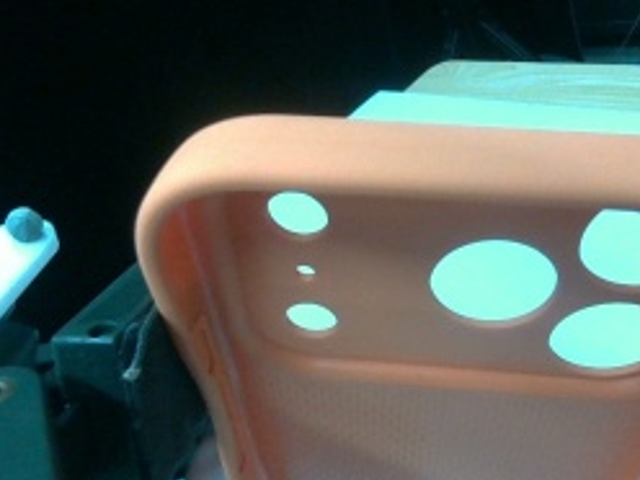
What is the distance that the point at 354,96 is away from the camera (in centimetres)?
137.8

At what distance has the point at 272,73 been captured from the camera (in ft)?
3.930

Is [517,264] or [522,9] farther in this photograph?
[522,9]

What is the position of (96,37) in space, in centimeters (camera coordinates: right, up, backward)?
(-35.7, 32.9, -94.9)

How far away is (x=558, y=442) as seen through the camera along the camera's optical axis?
85mm

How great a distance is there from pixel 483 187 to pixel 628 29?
5.383 feet

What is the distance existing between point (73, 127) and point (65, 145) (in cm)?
3.2

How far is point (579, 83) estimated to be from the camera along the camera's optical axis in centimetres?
48.3

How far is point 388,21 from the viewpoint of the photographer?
1.401 meters

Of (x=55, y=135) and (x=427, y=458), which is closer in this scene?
(x=427, y=458)

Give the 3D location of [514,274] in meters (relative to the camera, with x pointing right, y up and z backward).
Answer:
(0.120, -0.021, -0.334)

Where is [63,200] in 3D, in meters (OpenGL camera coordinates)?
(-0.411, 0.066, -0.962)

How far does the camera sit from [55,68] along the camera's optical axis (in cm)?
91.8

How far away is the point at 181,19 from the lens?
41.03 inches

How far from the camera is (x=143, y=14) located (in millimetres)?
993

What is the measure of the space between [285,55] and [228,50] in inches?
5.66

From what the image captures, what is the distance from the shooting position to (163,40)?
1027mm

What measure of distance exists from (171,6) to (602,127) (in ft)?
2.803

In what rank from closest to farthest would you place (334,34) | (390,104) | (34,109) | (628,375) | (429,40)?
(628,375)
(390,104)
(34,109)
(334,34)
(429,40)

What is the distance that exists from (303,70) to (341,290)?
1240mm

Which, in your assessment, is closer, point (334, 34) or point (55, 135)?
point (55, 135)

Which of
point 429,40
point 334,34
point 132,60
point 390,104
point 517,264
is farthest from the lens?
point 429,40
